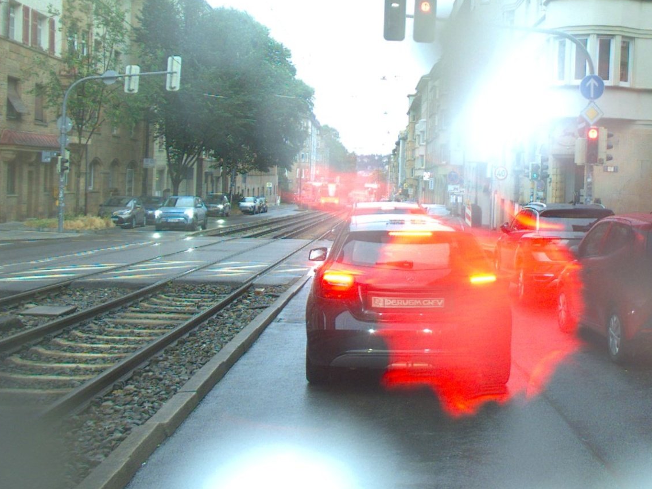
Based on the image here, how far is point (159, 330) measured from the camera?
12.1 m

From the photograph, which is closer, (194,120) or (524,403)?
(524,403)

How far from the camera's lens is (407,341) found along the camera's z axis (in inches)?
297

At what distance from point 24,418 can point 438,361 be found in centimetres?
320

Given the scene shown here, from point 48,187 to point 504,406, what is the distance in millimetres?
42923

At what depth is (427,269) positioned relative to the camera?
754 cm

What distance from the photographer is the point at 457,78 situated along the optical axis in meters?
71.9

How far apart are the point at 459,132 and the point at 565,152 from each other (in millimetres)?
38346

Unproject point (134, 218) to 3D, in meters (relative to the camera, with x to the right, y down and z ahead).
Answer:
(-9.06, -1.16, 44.90)

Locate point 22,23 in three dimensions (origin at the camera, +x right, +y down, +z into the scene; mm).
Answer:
(-13651, -9503, 42696)

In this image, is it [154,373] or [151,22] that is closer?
[154,373]

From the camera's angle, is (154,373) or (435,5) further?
(435,5)

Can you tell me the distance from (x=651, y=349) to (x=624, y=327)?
0.36m

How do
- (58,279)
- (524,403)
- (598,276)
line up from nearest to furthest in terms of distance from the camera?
(524,403) < (598,276) < (58,279)

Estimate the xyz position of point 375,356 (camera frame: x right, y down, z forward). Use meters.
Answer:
(0.40, 0.87, 7.53)

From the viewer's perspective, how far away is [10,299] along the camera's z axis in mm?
13687

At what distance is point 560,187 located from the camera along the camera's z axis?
34.7m

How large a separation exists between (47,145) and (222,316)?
34102 mm

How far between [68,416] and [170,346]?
3077 mm

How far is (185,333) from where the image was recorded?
37.0 ft

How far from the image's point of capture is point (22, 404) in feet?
25.6

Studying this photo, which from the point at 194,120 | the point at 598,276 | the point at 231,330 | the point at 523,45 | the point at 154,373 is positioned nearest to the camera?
the point at 154,373

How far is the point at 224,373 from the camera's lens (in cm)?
840
